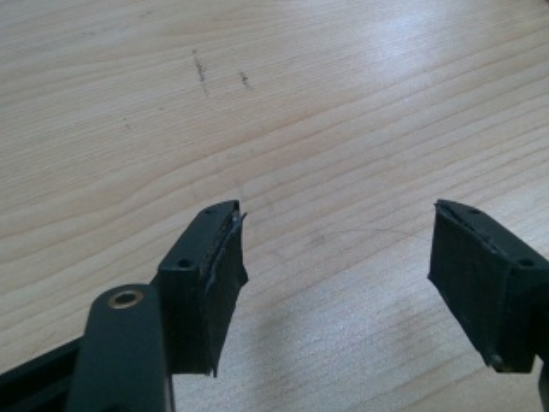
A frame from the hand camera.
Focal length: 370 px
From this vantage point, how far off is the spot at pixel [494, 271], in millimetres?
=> 72
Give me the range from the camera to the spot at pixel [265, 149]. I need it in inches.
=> 6.6
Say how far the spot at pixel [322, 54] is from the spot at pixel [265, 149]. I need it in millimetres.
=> 70
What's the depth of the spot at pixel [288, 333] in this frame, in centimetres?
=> 12.5
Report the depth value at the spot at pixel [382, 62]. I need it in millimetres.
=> 189
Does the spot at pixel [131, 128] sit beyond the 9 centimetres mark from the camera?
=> yes
